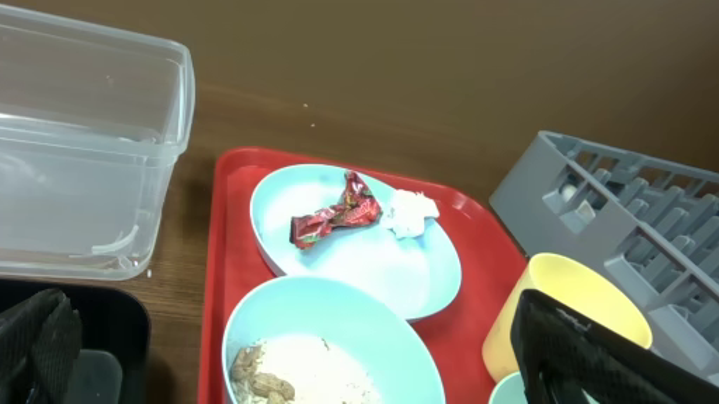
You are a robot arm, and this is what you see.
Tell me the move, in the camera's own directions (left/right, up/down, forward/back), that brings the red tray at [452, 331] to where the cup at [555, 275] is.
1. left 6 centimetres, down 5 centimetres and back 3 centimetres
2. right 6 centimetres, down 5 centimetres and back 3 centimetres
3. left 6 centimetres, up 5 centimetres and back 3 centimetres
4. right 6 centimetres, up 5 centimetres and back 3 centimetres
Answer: 4
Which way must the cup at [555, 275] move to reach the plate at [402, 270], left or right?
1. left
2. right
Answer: 1
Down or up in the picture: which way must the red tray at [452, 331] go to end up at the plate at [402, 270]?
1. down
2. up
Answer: 2
